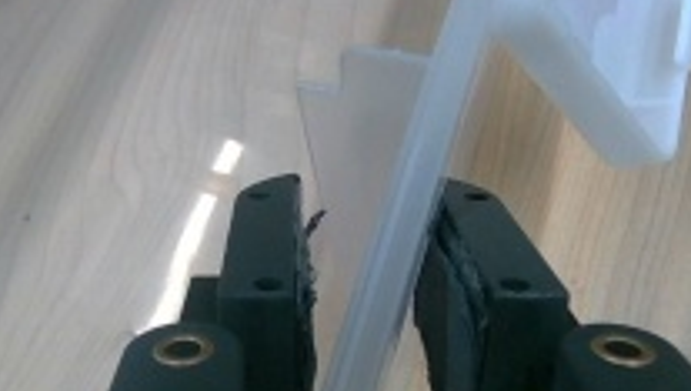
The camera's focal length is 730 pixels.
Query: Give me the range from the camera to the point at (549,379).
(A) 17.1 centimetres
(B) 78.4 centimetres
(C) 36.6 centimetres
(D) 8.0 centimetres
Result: (D)
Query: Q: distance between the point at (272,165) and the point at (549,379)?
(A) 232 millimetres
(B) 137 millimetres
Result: (B)
